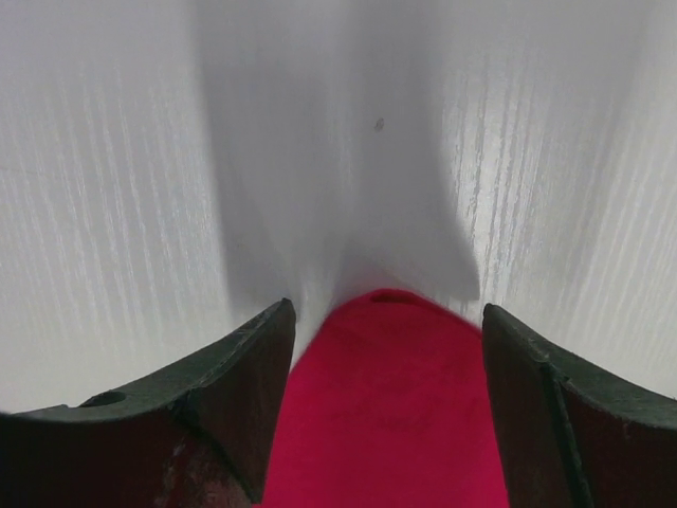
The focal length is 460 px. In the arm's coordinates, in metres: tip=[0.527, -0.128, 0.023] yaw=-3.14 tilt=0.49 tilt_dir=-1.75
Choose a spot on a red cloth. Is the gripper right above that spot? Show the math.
Red cloth: at (384, 441)
Where the gripper would land: (385, 305)
Offset right in the picture: about 0.000 m
Offset up in the picture: about -0.060 m
Picture right, in the arm's axes = (cos(yaw), sin(yaw)) = (cos(-3.14), sin(-3.14)) = (-1.000, -0.002)
Picture up, in the arm's axes = (-sin(yaw), cos(yaw)) = (0.002, -1.000)
Move = offset right * picture right + offset up * picture up = 0.000 * (-1.000, -0.002) + (-0.060) * (0.002, -1.000) = (0.000, 0.060) m
New position = tip + move = (0.527, -0.128) + (0.000, 0.060) = (0.527, -0.068) m
Distance to move = sqrt(0.000^2 + 0.060^2) = 0.060 m
Lined up (within 0.02 m)? 0.060 >= 0.02, so no
